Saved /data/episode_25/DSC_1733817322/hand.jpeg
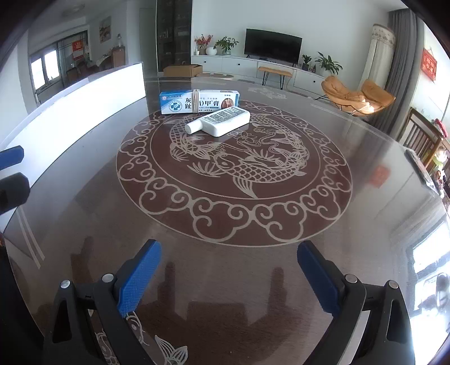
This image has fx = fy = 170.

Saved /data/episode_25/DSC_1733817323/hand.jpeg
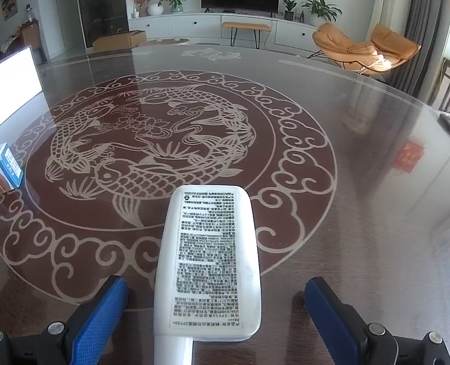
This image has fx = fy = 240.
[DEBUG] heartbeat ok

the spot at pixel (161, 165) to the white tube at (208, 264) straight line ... 10 cm
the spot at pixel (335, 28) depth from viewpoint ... 160 cm
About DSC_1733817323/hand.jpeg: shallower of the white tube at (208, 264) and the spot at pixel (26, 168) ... the white tube at (208, 264)
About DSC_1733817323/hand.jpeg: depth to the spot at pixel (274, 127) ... 22 cm
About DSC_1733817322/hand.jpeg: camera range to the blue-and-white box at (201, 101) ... 27 cm
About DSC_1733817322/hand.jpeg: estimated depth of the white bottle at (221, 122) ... 24 cm
